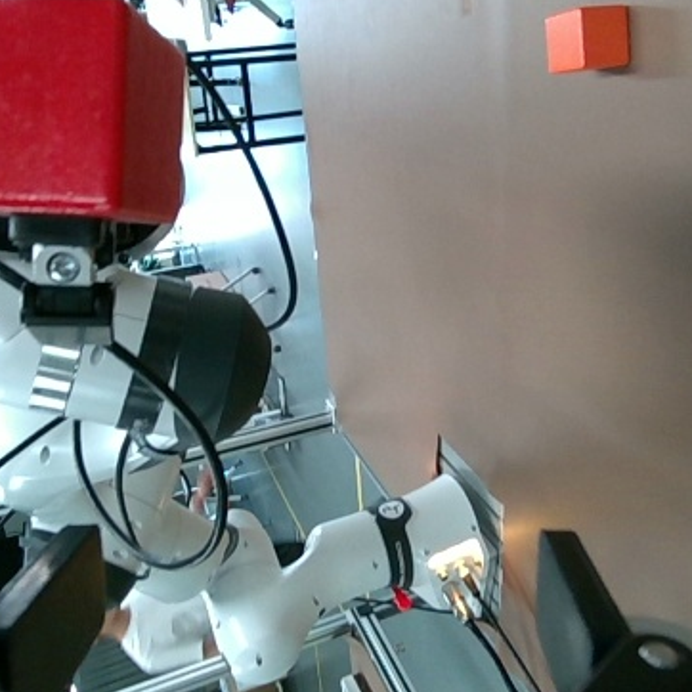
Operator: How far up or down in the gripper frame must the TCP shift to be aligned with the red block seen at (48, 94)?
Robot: The TCP, moving up or down in the end effector's frame to center on the red block seen at (48, 94), needs to go 4.0 in up.
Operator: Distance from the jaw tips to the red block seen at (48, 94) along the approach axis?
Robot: The red block seen at (48, 94) is 0.7 in ahead.
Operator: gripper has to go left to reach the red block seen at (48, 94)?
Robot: Yes
